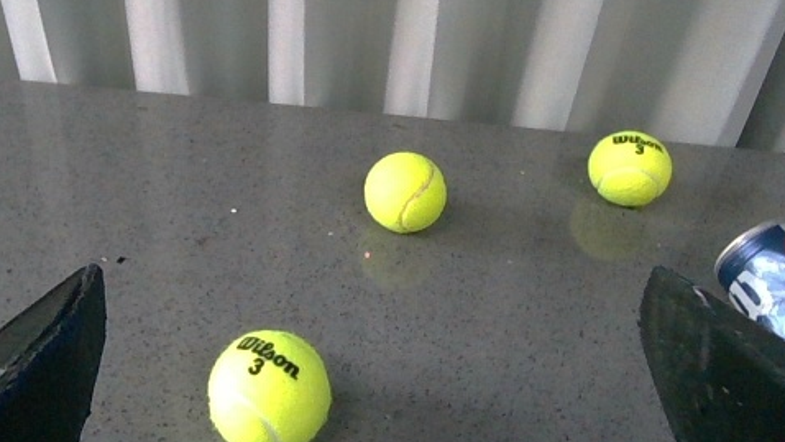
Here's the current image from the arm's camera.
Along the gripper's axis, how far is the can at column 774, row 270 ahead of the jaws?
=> 210 mm
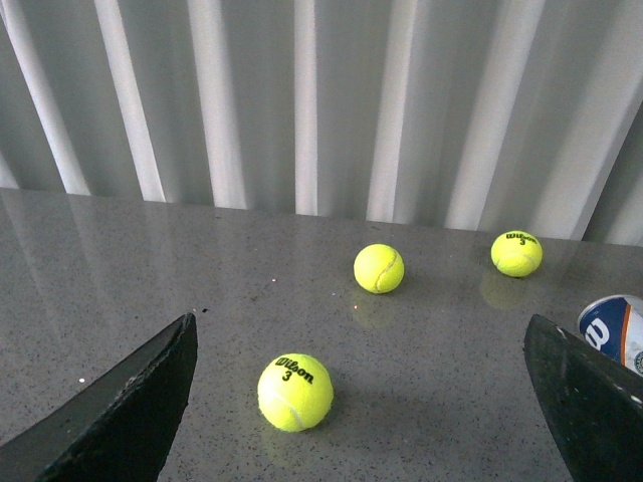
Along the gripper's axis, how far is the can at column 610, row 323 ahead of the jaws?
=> 199 mm
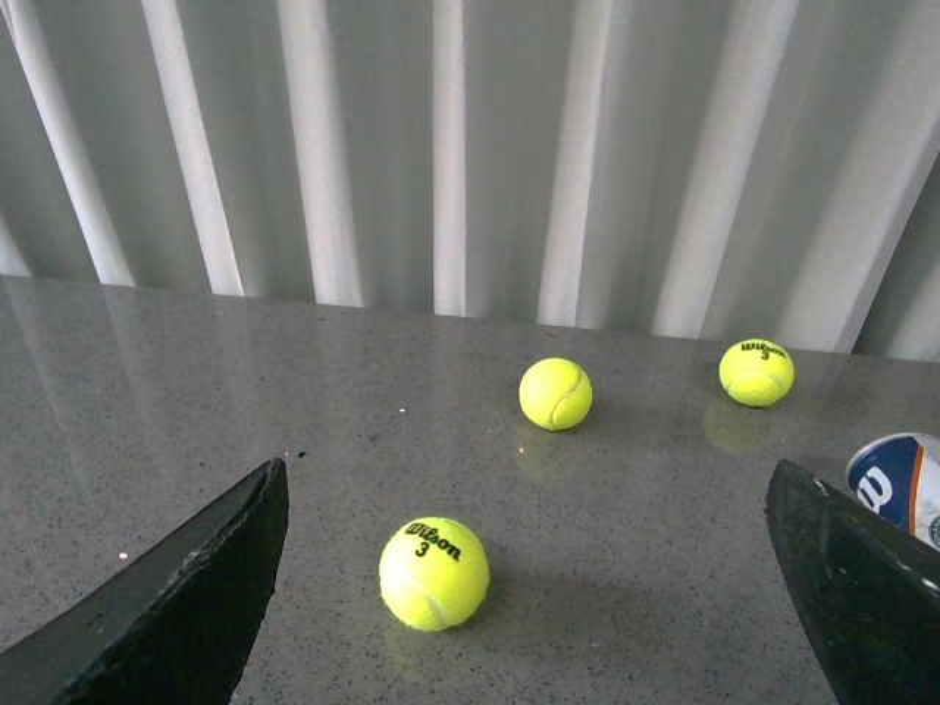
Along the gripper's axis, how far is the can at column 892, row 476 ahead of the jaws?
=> 204 mm
